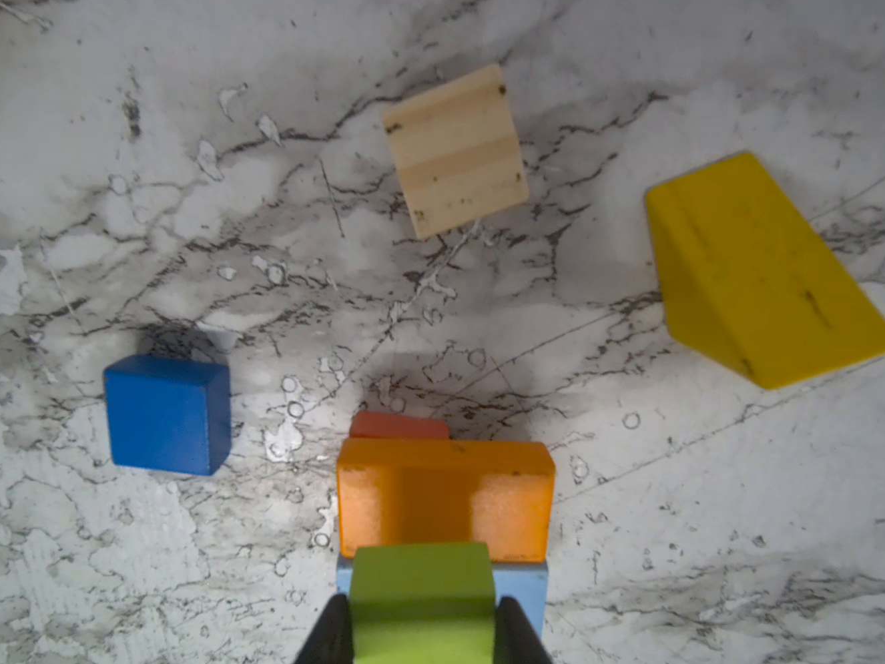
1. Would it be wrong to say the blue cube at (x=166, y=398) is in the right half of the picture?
yes
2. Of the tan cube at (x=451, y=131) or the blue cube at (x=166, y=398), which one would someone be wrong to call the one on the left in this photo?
the tan cube
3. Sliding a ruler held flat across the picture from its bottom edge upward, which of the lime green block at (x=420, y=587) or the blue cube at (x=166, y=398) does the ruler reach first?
the lime green block
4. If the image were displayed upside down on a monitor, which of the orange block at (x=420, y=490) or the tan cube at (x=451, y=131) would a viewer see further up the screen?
the orange block
